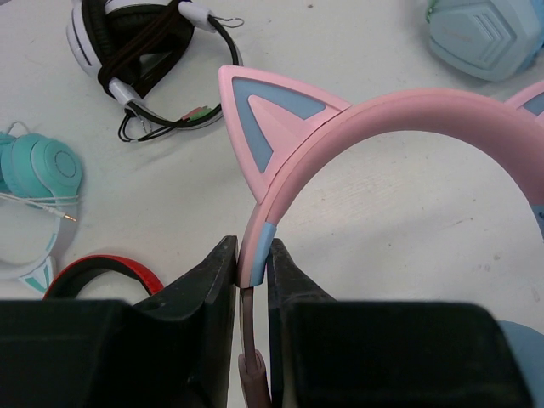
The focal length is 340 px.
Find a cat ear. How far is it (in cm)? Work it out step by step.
Position in the image: (273, 110)
Edges: (219, 74), (297, 147)
Span in the image = √((297 - 219)² + (147 - 74)²) = 107 px
Real span ≈ 3.9 cm
Depth = focal length · real span / span in the image = 340 · 3.9 / 107 = 12.4 cm
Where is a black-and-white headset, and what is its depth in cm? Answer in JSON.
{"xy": [112, 33], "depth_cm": 36.8}
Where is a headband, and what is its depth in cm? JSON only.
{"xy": [287, 127], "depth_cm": 12.5}
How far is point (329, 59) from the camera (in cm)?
41.8
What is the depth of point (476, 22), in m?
0.328
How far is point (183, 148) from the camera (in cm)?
42.7
